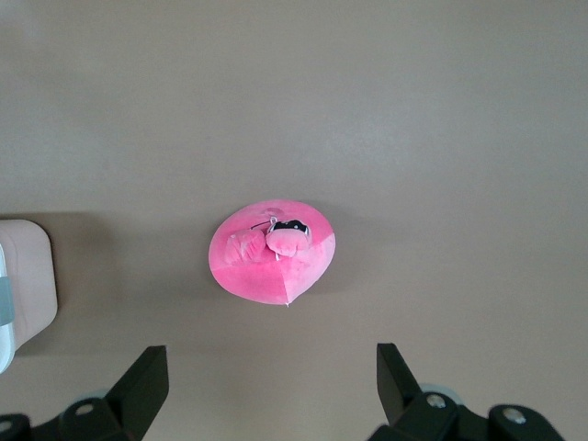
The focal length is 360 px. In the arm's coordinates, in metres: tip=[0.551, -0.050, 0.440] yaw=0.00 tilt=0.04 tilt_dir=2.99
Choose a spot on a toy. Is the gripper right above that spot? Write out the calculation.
Toy: at (272, 248)
Going straight down, the gripper lands at: (293, 247)
Error right in the picture: about -0.027 m
Error up in the picture: about -0.003 m
Picture right, in the arm's axes = (cos(yaw), sin(yaw)) = (cos(0.00), sin(0.00)) = (1.000, 0.000)
Picture up, in the arm's axes = (-sin(yaw), cos(yaw)) = (0.000, 1.000)
Move = error right * picture right + error up * picture up = -0.027 * (1.000, 0.000) + (-0.003) * (0.000, 1.000) = (-0.027, -0.003) m
Target = tip + move = (0.551, -0.050) + (-0.027, -0.003) = (0.524, -0.053) m
Length of the move = sqrt((-0.027)^2 + (-0.003)^2) = 0.027 m
Lined up (within 0.02 m)? 0.027 >= 0.02, so no
